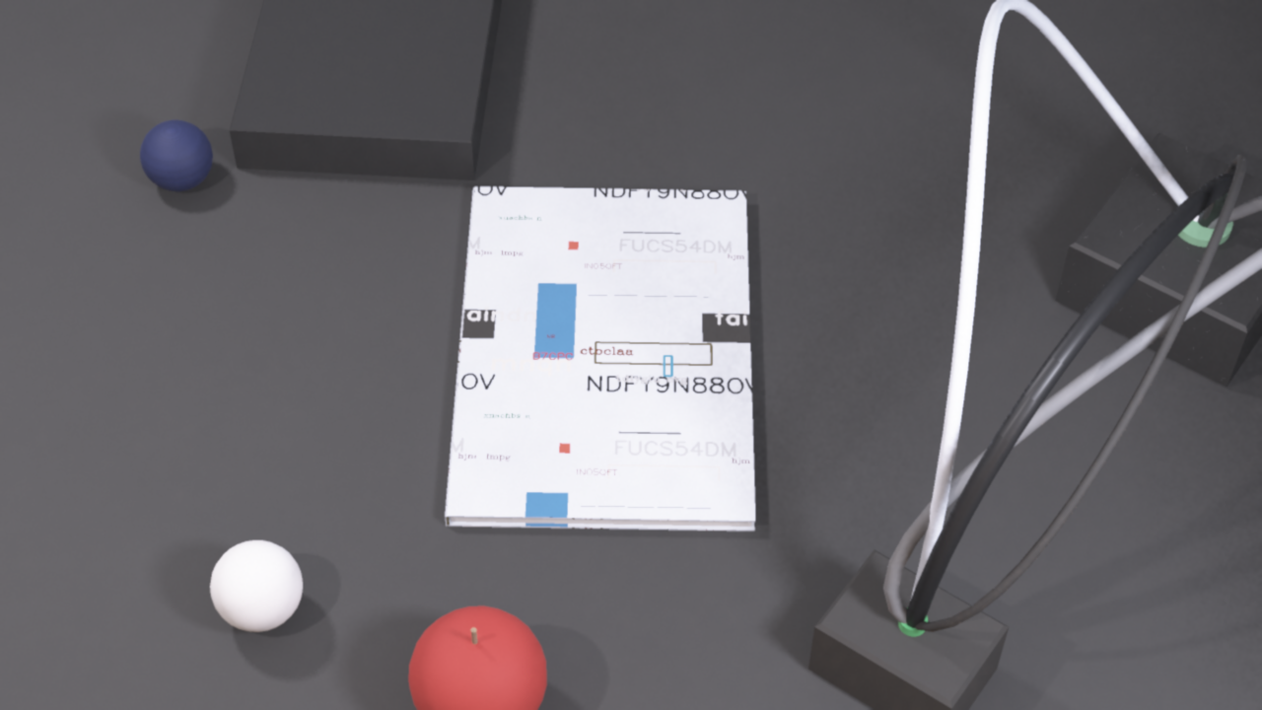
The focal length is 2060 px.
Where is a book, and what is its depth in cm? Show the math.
Location: (604, 362)
Edges: (458, 356), (750, 361)
Size in the image = sqrt((750 - 458)^2 + (361 - 356)^2) = 292 px
True size: about 15.2 cm
Distance = focal length * true size / size in the image = 2060 * 15.2 / 292 = 107.2 cm
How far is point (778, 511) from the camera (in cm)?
102.4
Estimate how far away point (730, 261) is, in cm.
111.6
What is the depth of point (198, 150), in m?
1.135
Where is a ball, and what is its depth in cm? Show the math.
Location: (175, 155)
Edges: (140, 155), (212, 155)
Size in the image = 212 - 140 = 72 px
True size: about 3.9 cm
Distance = focal length * true size / size in the image = 2060 * 3.9 / 72 = 111.6 cm
